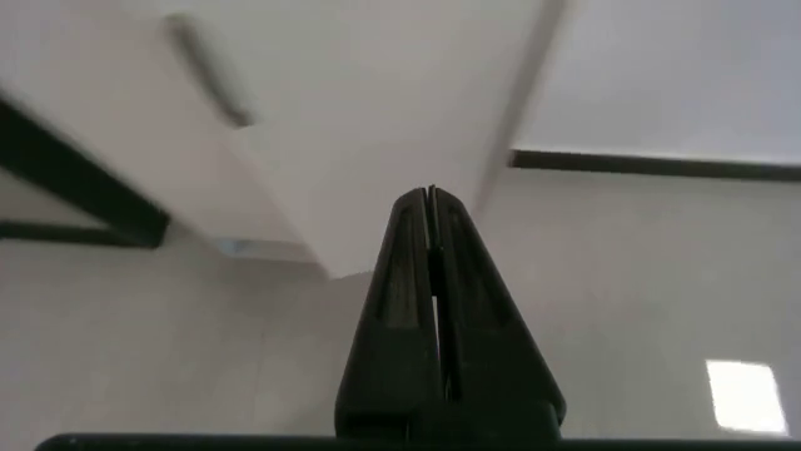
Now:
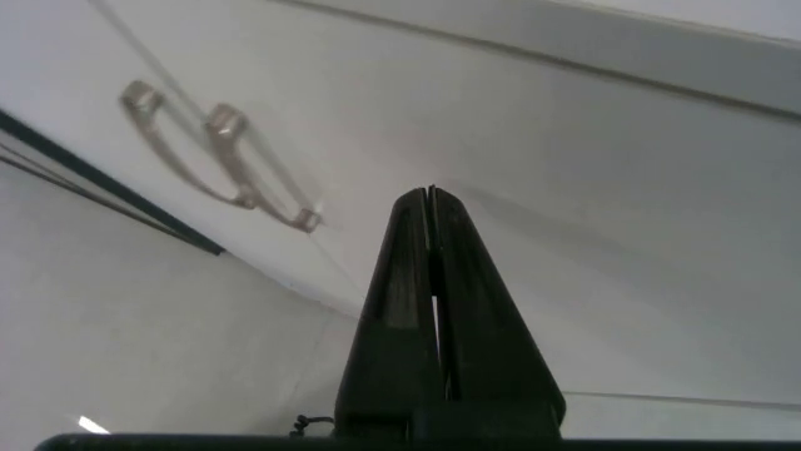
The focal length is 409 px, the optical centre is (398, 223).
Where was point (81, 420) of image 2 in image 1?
hidden
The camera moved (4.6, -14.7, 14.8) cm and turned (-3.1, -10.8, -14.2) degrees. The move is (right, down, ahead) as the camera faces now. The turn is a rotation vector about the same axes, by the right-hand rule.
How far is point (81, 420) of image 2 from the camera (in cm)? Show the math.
In image 1: hidden, so can't triangulate
Depth by eye ≈ 75.3 cm
